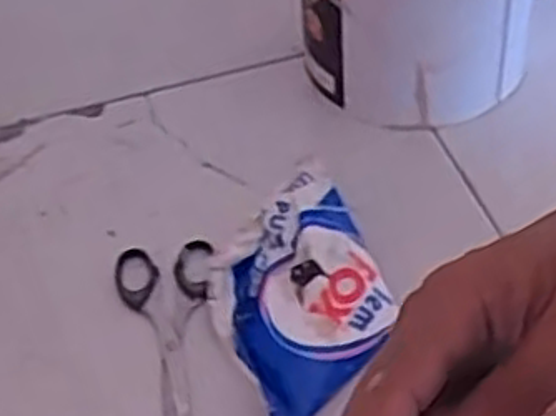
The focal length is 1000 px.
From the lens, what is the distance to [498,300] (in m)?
0.33

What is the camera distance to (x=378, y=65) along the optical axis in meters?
0.72

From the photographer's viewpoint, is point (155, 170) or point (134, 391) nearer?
point (134, 391)

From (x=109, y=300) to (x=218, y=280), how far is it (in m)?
0.08

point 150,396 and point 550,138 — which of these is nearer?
point 150,396

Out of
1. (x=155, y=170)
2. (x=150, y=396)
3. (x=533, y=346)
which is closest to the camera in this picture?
(x=533, y=346)

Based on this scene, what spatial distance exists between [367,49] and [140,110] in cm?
18.6

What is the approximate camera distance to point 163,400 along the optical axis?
58.8cm

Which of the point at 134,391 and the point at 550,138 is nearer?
the point at 134,391

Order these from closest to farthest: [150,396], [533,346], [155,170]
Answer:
[533,346], [150,396], [155,170]

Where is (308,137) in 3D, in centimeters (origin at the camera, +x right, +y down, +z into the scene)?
(2.3, -5.2, 75.2)

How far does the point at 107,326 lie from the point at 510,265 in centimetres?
35.1

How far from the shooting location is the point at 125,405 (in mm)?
592

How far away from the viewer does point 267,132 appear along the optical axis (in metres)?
0.76

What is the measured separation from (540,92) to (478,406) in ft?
1.64

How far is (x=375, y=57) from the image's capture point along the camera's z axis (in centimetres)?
71.2

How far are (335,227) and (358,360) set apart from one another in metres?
0.09

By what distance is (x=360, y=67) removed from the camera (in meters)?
0.73

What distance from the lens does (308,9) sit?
735 mm

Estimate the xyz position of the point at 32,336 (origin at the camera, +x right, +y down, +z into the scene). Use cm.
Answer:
(-15.5, 8.2, 63.2)

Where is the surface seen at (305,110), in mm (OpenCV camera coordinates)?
(21, -74, 776)

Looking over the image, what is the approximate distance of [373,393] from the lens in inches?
12.27

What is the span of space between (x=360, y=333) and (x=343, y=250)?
0.177 feet
